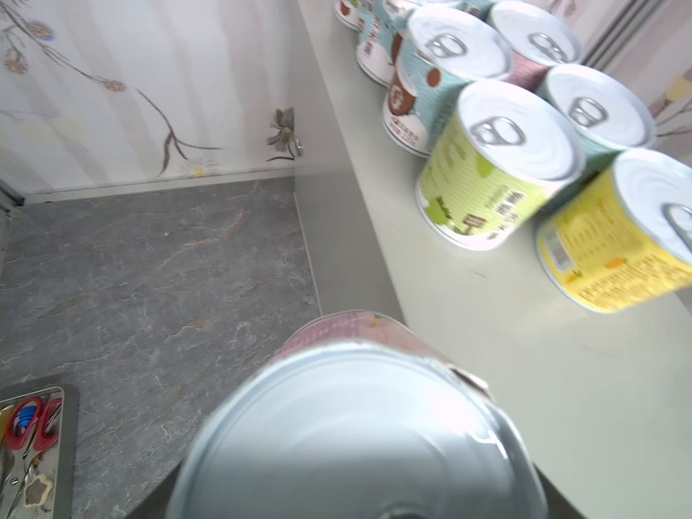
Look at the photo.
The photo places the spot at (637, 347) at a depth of 17.8 cm.
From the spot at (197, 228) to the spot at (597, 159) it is 57.4 cm.
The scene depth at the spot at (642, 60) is 57.1 cm.
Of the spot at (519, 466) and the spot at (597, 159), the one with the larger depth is the spot at (597, 159).
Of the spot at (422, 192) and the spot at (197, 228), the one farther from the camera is the spot at (197, 228).
